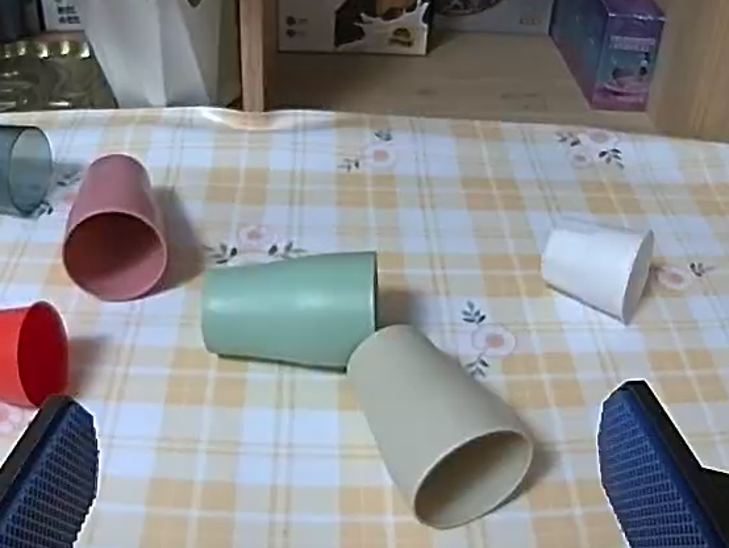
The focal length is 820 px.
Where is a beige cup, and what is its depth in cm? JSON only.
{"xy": [402, 389], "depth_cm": 42.5}
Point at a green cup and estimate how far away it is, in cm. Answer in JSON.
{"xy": [305, 312], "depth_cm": 47.4}
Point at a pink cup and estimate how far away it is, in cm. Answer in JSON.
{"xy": [116, 252], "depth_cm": 57.4}
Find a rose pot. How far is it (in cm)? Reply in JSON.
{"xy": [159, 50], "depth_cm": 70.9}
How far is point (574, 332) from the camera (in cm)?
54.0
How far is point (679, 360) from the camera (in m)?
0.519
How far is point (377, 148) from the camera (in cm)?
71.3
